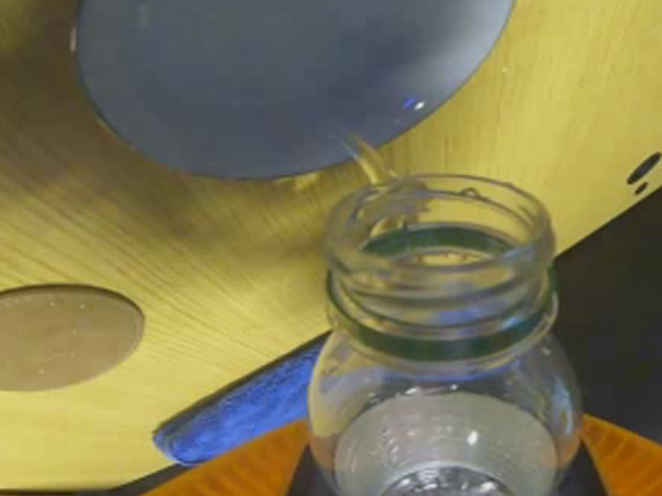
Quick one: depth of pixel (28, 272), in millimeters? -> I'd say 179 mm.
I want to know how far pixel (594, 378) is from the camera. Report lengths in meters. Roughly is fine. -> Pixel (594, 378) sits about 0.42 m away.
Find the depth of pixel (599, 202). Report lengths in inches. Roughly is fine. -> It's about 17 in away.
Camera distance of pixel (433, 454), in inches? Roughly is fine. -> About 4 in from the camera.
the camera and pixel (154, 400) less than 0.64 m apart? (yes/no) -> Yes
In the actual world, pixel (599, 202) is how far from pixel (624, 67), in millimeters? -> It comes to 229 mm.
